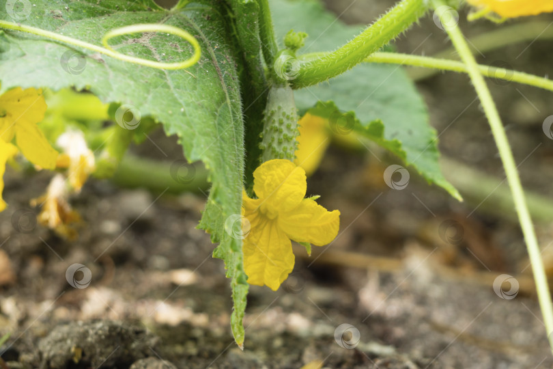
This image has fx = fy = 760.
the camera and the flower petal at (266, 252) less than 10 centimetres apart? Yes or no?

No

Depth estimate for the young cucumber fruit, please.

About 26.5 centimetres

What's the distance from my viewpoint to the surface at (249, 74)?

About 28.4 centimetres

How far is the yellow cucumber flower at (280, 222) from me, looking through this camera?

About 25.4 centimetres

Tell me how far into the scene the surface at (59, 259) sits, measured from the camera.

About 37.6 centimetres

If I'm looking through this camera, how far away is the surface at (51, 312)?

About 33.6 centimetres

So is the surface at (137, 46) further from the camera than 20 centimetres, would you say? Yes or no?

Yes

